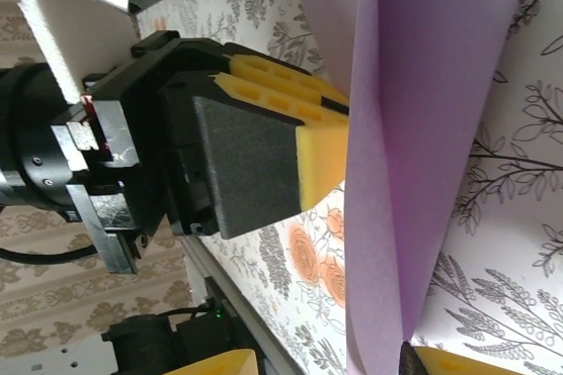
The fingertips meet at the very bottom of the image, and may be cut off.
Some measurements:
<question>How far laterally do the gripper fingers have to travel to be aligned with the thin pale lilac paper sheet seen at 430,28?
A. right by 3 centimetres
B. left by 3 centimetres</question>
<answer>A</answer>
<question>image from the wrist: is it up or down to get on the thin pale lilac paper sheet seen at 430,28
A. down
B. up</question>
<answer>B</answer>
